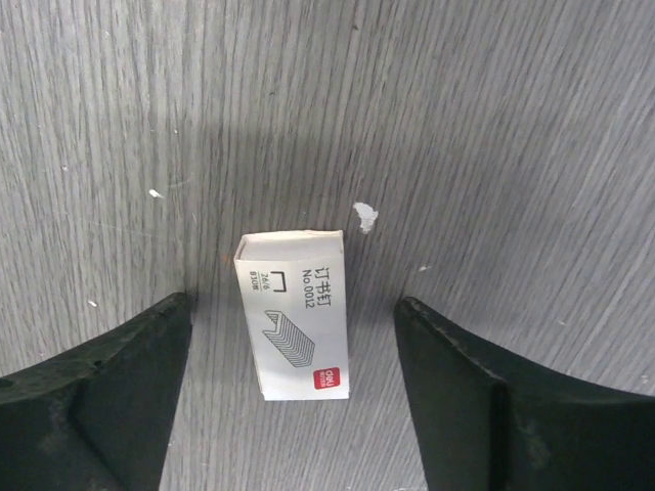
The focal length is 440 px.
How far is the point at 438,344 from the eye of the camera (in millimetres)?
105

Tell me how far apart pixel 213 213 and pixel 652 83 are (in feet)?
0.404

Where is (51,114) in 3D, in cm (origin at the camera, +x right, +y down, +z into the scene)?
(-7.5, -3.6, 11.5)

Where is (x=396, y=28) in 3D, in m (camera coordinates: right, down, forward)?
(0.017, -0.053, 0.110)

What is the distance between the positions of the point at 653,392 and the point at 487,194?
115 mm

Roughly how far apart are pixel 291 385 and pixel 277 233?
1.95 inches

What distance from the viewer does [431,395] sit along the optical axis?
111mm

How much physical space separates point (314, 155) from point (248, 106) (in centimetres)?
2.2

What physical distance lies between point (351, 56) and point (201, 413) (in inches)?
5.64

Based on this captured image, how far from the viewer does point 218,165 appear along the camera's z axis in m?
0.124

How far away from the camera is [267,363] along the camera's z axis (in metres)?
0.139

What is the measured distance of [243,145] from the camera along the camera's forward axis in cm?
12.2

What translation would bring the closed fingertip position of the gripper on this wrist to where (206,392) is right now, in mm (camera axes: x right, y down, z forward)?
(-35, 37, 20)

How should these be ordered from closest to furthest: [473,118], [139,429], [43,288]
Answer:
[139,429], [473,118], [43,288]

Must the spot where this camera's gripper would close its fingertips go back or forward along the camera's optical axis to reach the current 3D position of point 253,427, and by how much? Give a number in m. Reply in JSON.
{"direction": "forward", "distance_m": 0.031}

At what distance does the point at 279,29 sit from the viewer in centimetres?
10.8

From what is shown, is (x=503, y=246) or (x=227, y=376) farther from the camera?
(x=227, y=376)

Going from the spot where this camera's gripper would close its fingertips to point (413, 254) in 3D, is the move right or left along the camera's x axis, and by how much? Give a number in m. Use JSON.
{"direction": "right", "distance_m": 0.039}

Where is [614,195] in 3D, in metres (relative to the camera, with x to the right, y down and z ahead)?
(0.084, -0.015, 0.134)

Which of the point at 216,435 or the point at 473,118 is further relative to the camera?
the point at 216,435

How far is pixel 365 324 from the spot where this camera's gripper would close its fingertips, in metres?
0.027

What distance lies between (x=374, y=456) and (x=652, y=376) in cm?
11.2

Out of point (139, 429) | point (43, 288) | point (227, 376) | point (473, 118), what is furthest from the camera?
point (227, 376)

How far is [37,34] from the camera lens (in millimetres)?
106

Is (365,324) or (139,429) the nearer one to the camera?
(139,429)

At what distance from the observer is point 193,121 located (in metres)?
0.118

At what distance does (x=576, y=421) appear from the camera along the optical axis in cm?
5.4
